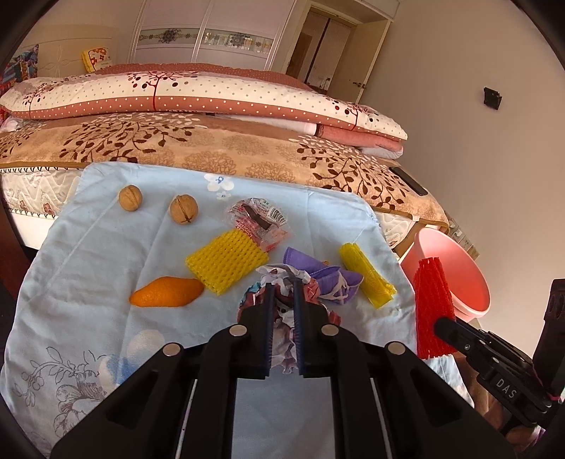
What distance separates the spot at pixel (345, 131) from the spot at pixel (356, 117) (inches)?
2.6 in
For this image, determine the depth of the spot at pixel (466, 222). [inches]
42.0 in
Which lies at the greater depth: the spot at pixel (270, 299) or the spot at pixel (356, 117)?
The spot at pixel (356, 117)
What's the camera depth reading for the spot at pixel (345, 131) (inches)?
25.2 in
